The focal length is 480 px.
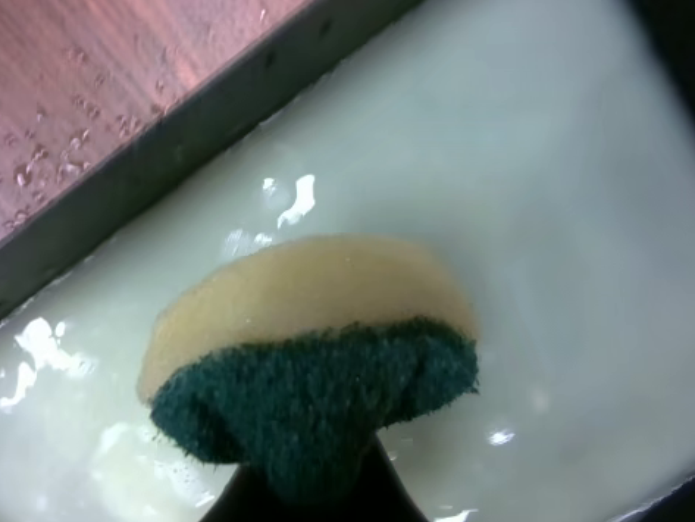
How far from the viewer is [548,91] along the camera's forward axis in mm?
140

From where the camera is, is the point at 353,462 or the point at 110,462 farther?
the point at 110,462

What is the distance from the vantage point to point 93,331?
0.446 feet

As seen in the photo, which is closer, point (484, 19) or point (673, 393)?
point (484, 19)

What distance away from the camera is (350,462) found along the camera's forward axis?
6.8cm

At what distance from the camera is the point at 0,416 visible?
137 millimetres

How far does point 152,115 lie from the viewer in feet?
0.434

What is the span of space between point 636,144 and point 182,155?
12.9 cm

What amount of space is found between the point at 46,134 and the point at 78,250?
35 millimetres

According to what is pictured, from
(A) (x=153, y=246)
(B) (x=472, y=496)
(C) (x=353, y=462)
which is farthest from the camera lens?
(B) (x=472, y=496)

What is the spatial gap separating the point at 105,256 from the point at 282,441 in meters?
0.096

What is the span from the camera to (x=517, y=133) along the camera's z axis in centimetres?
14.1

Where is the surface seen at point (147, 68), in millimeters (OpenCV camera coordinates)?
(-56, -54, 131)

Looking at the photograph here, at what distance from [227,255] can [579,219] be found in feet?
0.345

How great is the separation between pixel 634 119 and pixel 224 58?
0.393ft

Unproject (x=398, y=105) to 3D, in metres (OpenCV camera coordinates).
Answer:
(0.014, -0.044, 0.136)

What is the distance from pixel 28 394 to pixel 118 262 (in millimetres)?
50

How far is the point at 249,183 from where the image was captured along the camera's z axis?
0.135 metres

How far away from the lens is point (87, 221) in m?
0.113

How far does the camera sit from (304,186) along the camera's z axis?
0.448ft

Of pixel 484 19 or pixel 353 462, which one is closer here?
pixel 353 462

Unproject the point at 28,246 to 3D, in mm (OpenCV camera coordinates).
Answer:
(-71, -3, 102)

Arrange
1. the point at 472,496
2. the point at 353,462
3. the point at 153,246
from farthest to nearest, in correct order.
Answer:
the point at 472,496 → the point at 153,246 → the point at 353,462
